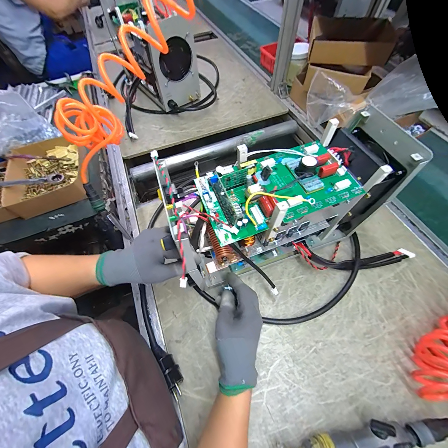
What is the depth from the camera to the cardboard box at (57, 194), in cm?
53.4
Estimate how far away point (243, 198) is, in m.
0.300
